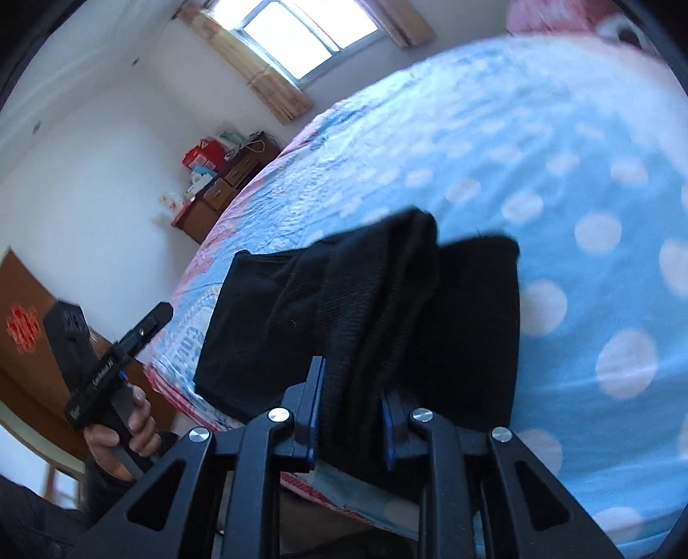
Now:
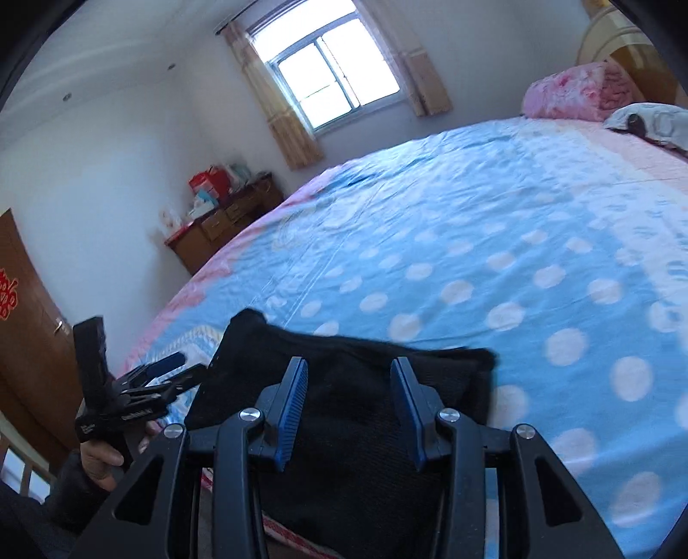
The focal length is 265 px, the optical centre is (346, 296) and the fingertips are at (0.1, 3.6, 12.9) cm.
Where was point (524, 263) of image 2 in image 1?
[532, 153]
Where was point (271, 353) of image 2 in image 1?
[263, 282]
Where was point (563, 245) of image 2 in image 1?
[572, 133]
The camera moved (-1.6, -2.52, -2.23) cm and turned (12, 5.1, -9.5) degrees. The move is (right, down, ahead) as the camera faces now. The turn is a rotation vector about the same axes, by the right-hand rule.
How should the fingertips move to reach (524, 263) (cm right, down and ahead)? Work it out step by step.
In image 1: (532, 153)
Lens distortion: too large to triangulate
Depth ≈ 20.8 cm
Right of the camera ≈ 16.8 cm
Down from the camera ≈ -3.1 cm
Offset = (right, down, depth) − fingertips = (16.8, -3.1, 20.8) − (0.1, 3.6, 12.9) = (16.7, -6.7, 7.9) cm
If I closed now, would that point be between the fingertips? no
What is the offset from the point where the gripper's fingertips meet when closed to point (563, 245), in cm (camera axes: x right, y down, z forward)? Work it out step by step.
In image 1: (572, 133)
Lens distortion: too large to triangulate
Depth ≈ 19.3 cm
Right of the camera ≈ 21.5 cm
Down from the camera ≈ -5.0 cm
Offset = (right, down, depth) − fingertips = (21.5, -5.0, 19.3) − (0.1, 3.6, 12.9) = (21.4, -8.6, 6.4) cm
If I closed now, would that point be between the fingertips? no
